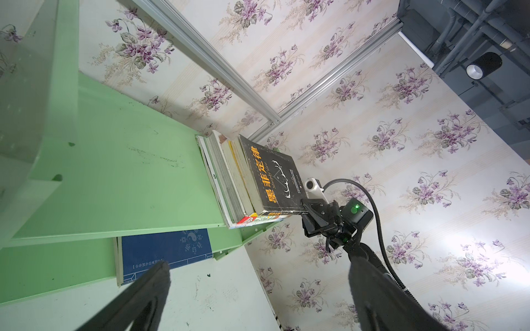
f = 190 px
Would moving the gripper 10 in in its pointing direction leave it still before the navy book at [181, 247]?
No.

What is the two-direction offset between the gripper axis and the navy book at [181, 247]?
6.3 in left; 8.6 in down.

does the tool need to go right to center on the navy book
No.

